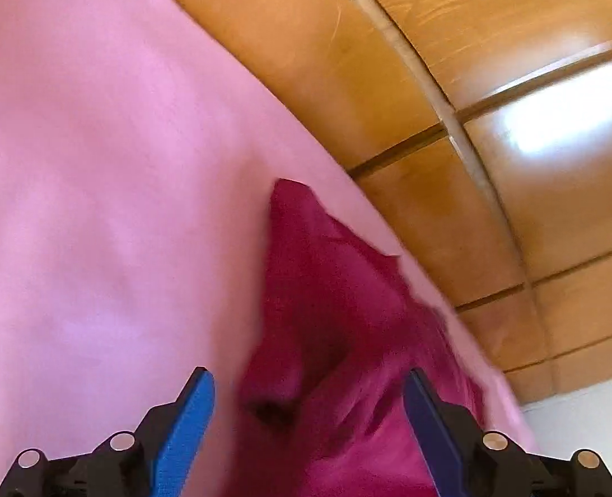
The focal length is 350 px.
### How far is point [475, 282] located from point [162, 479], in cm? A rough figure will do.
64 cm

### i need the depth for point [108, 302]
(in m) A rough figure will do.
0.13 m

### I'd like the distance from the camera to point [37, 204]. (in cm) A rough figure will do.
12 cm

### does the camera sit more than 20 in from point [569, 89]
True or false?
false

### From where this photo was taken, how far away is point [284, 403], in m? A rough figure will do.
0.17 m

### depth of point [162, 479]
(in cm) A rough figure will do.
6 cm

